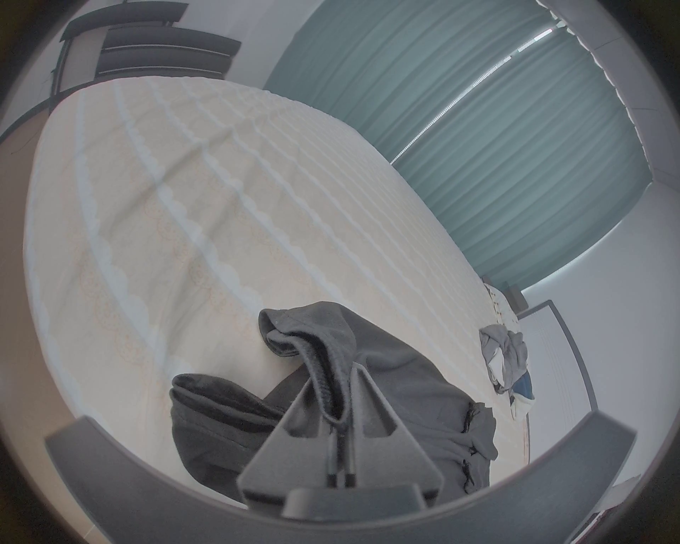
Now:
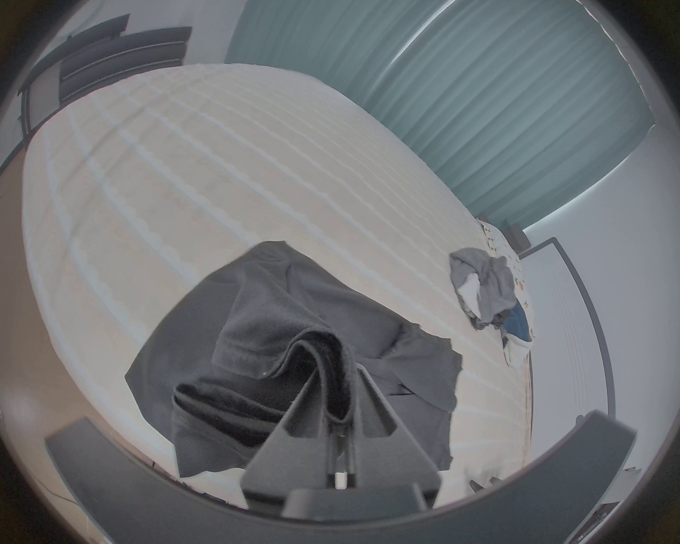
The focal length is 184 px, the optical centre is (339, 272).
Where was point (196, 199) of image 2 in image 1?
[346, 307]
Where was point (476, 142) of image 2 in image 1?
[489, 211]
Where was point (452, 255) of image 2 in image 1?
[481, 331]
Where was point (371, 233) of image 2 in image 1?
[446, 326]
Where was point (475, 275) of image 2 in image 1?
[499, 349]
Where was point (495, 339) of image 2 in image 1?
[506, 398]
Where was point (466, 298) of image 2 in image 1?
[494, 369]
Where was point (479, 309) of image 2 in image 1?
[503, 379]
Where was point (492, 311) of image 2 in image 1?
[512, 380]
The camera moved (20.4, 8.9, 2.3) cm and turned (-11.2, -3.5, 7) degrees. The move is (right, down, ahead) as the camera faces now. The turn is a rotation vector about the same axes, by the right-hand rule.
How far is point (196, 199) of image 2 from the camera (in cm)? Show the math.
Match in image 1: (346, 307)
Lens distortion: too large to triangulate
Estimated depth ≈ 18.8 cm
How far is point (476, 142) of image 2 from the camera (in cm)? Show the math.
Match in image 1: (489, 211)
Lens distortion: too large to triangulate
Estimated depth ≈ 96.3 cm
